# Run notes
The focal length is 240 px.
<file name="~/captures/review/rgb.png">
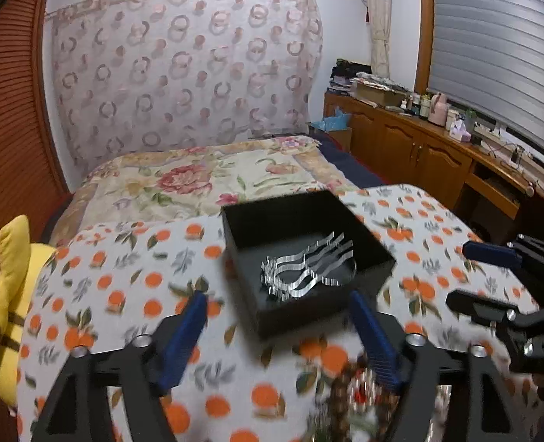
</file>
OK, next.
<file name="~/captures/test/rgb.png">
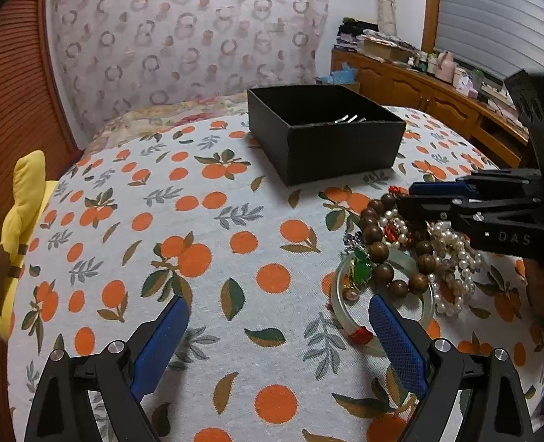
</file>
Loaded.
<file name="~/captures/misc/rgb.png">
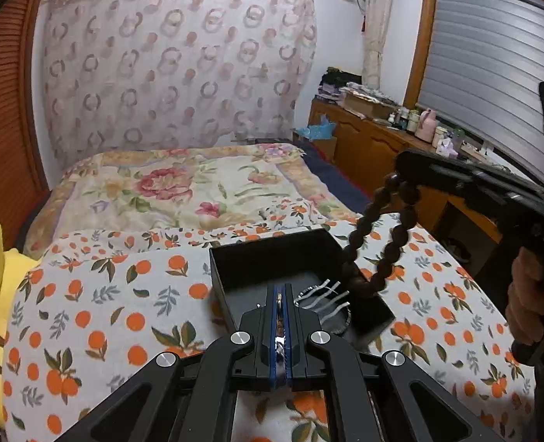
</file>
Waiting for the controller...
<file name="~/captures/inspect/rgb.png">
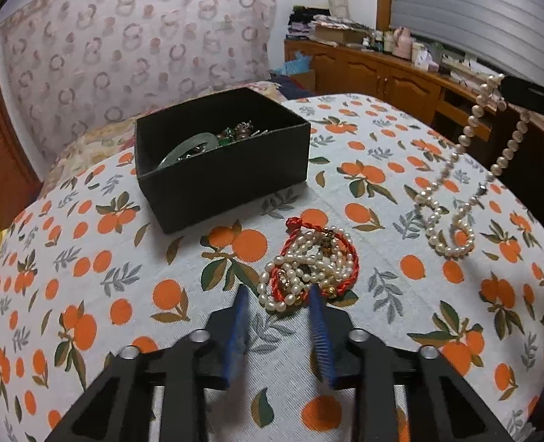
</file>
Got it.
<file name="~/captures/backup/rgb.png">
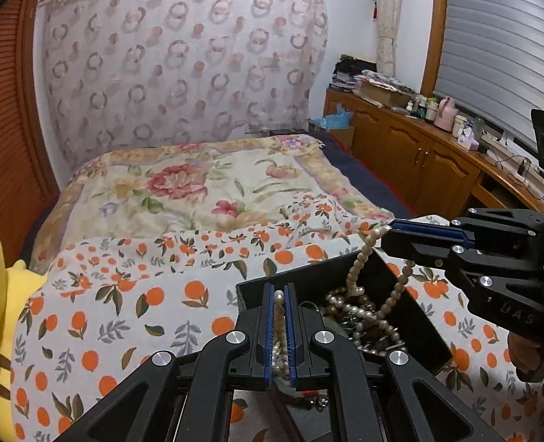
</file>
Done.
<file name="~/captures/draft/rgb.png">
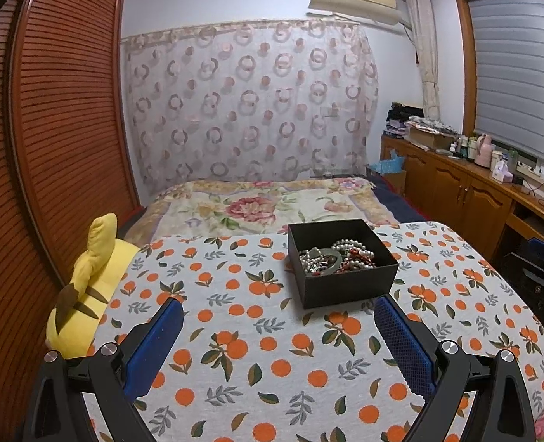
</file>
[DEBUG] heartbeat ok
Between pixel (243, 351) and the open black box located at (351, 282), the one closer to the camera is pixel (243, 351).
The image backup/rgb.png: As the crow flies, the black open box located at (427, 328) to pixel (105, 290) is 30.9 centimetres.
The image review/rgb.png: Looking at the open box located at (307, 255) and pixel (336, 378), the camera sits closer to pixel (336, 378).
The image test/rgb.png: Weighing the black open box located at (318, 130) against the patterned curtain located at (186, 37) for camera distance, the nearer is the black open box.
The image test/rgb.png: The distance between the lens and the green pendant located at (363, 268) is 13.4 centimetres.
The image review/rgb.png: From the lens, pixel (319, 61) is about 181.3 centimetres away.
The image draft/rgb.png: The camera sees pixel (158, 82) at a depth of 168.3 centimetres.
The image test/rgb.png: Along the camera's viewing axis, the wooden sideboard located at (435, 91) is 104.4 centimetres out.
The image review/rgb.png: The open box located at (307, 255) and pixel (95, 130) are 208.5 centimetres apart.
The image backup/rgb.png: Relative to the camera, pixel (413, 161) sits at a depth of 128.8 centimetres.
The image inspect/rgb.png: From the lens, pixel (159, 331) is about 12.2 centimetres away.
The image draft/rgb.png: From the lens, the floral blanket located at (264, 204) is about 125.9 centimetres away.
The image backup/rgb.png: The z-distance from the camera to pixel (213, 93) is 164.1 centimetres.
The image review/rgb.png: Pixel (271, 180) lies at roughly 100.3 centimetres from the camera.
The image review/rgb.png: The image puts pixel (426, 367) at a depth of 5.3 centimetres.
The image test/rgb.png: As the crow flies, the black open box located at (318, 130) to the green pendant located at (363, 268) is 10.7 centimetres.
